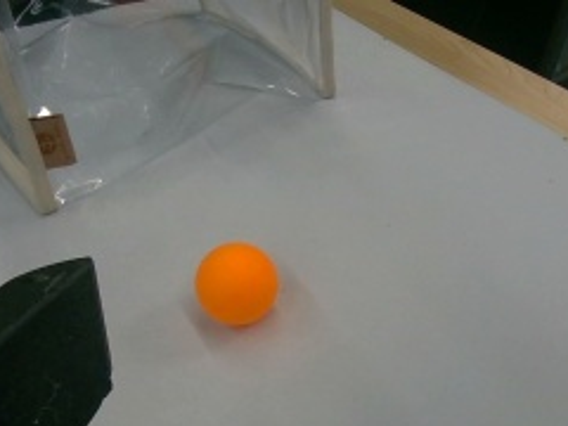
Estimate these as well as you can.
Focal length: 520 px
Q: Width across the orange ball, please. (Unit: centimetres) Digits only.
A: 3.9
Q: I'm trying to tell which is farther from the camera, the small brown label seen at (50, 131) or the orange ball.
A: small brown label
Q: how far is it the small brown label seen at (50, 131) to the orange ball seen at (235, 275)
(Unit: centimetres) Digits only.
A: 14.5
